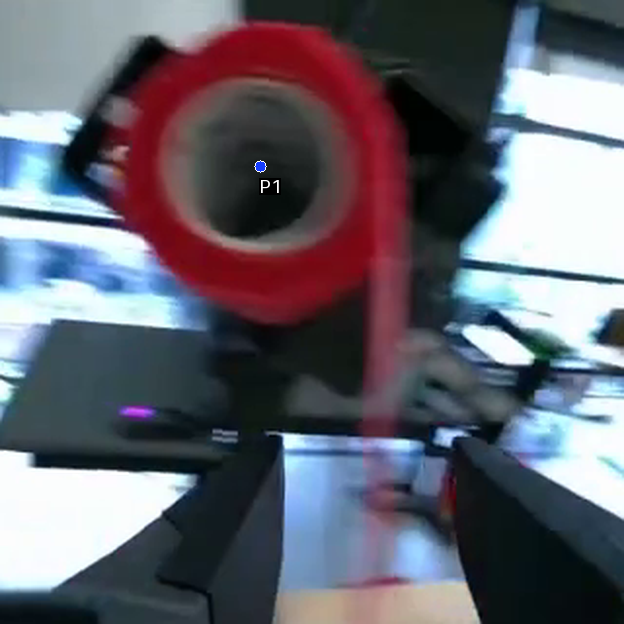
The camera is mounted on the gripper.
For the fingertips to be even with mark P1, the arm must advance forty-three millimetres.
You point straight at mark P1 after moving twenty-two millimetres to the left and forty-six millimetres up.
